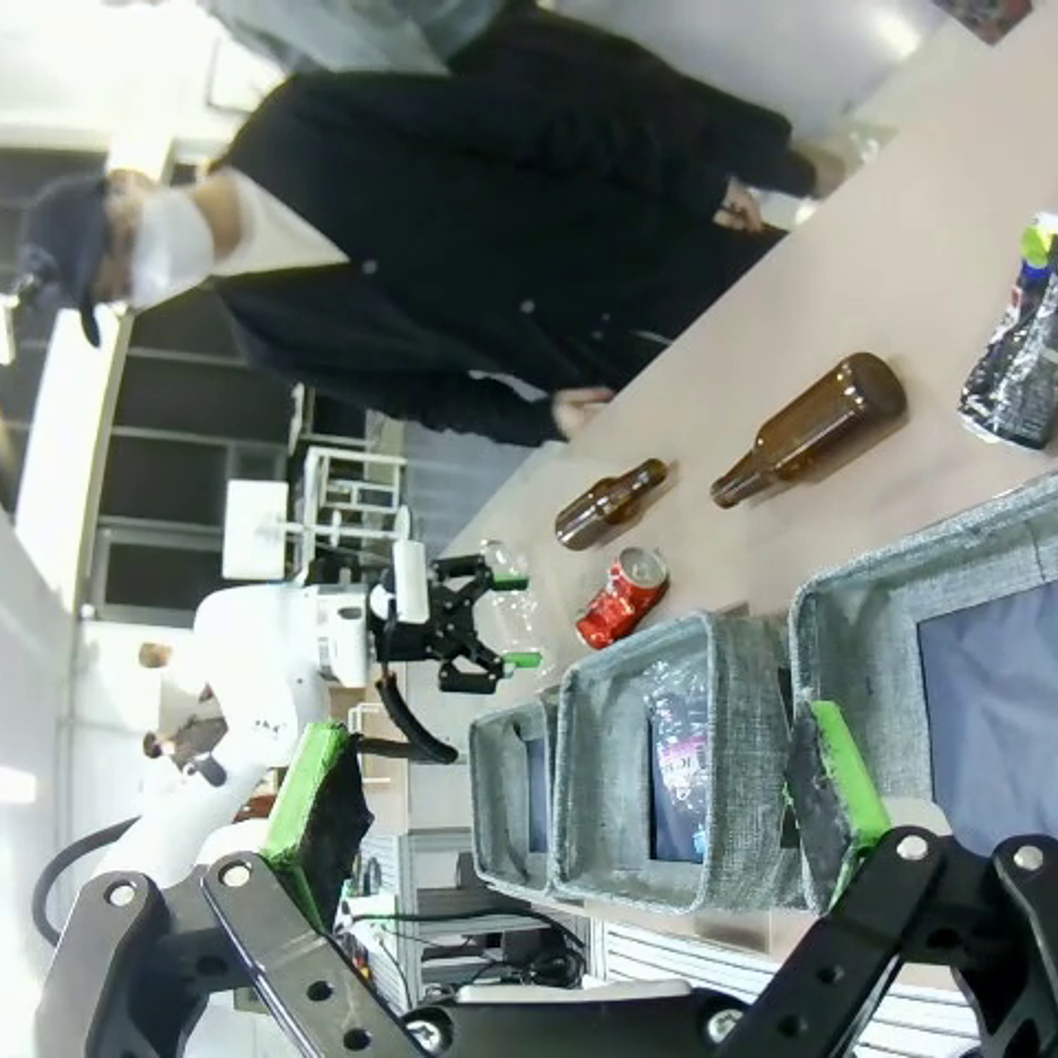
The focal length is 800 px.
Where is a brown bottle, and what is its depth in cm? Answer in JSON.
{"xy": [845, 413], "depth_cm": 51.0}
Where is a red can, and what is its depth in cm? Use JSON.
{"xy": [624, 600], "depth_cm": 80.6}
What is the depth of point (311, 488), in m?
5.154
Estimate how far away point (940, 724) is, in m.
0.454
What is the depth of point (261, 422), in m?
5.914
